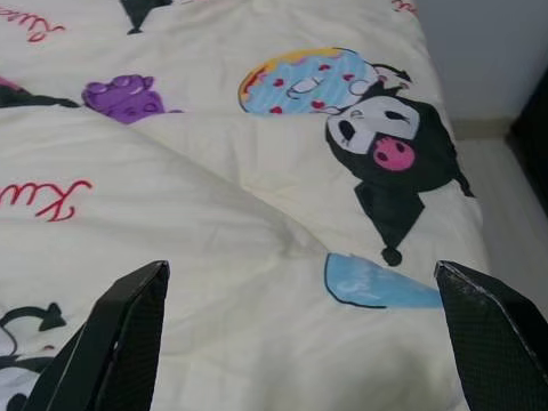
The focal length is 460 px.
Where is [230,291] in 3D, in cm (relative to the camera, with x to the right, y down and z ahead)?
(-3.1, 6.1, 32.7)

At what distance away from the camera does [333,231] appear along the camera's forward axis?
1.350ft

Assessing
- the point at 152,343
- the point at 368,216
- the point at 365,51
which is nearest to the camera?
the point at 152,343

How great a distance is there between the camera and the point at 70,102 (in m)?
0.460

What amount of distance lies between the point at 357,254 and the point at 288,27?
0.348 m

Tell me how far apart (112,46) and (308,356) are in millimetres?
489

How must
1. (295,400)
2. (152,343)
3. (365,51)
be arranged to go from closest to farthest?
(152,343), (295,400), (365,51)

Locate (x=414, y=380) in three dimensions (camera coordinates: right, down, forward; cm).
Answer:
(8.0, 9.9, 26.2)

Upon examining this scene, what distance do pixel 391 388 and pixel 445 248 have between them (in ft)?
0.599

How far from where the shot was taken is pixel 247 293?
32.5 cm

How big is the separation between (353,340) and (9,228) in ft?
0.912

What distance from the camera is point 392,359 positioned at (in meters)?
0.271

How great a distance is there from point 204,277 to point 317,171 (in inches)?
6.70

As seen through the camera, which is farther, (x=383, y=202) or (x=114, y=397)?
(x=383, y=202)

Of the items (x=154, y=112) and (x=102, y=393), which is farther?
(x=154, y=112)

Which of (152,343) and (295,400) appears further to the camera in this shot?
(295,400)

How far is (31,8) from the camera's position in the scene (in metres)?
0.646

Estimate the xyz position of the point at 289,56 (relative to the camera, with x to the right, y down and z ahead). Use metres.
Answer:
(0.018, -0.182, 0.571)

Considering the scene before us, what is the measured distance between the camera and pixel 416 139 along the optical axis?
475 mm

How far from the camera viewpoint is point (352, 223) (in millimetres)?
417

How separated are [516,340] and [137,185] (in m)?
0.347

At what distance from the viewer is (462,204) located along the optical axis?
0.440 metres

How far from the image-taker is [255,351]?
0.297 m
